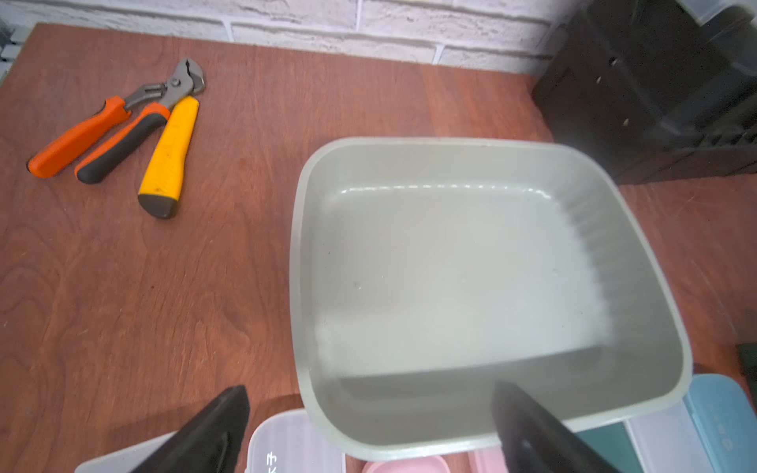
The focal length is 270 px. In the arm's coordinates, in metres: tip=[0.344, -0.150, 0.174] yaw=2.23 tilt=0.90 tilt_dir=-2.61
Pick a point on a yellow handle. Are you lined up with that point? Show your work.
Yellow handle: pixel (164, 174)
Spot straight below the gripper: (346, 378)
Gap right in the image ≈ -0.195 m
Gap up in the image ≈ 0.180 m
Image right, in the arm's axes = (cos(yaw), sin(yaw)) = (cos(2.23), sin(2.23)) = (-0.612, 0.790)
Image up, in the arm's axes = (-sin(yaw), cos(yaw)) = (-0.790, -0.612)
Move = gap right × image right + gap up × image up = -0.195 × (-0.612, 0.790) + 0.180 × (-0.790, -0.612) = (-0.023, -0.264) m
Goal = tip + move = (0.344, -0.150) + (-0.023, -0.264) = (0.321, -0.414) m
Length of the move = √((-0.023)² + (-0.264)²) = 0.265 m
Lined up (within 0.02 m)? 0.265 ≥ 0.02, so no
